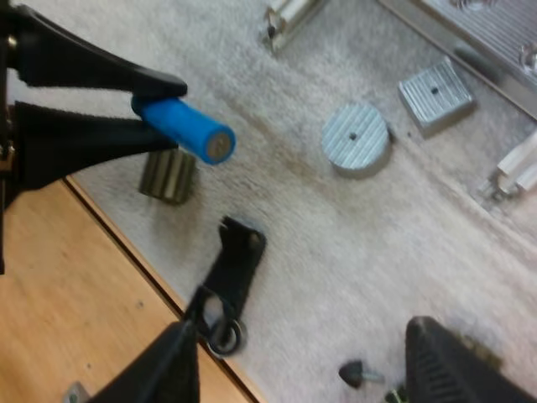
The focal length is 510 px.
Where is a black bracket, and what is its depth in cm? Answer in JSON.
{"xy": [228, 281], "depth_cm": 40.0}
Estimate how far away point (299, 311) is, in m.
0.391
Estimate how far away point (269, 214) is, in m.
0.415
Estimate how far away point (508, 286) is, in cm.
34.9
